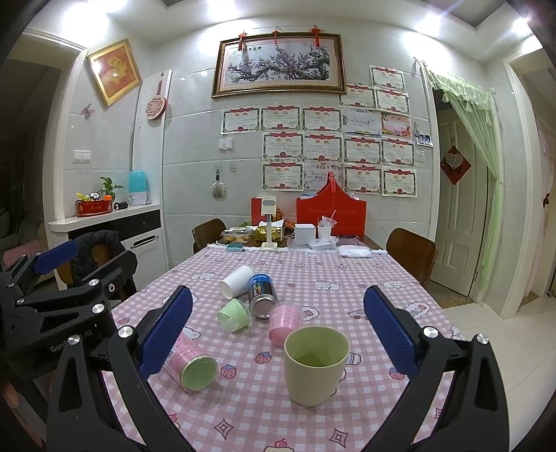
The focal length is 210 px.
**Report the depth value at the surface at (214, 340). Give it in millimetres. A rough figure will do.**
360 mm

**At what distance from the camera does the white paper cup at (236, 281) appear? Give it in millimetres. A rough figure will do.**
521 mm

**Does the pink cup at (285, 323) lie beyond 500 mm of the camera?**
no

**How far from the table at (348, 278) is the pink cup at (285, 323)? Give it in millimetres. A rough figure will do.**
364 mm

**Camera-to-small green cup at (234, 314) range? Give it in millimetres. A rough figure will do.**
379 mm

**Is the white box at (305, 233) more distant from the camera than 2000 mm?**
no

**Estimate how far from the lens the dark can at (262, 295) is. Give it in millimetres. A rough figure will do.**
428 mm

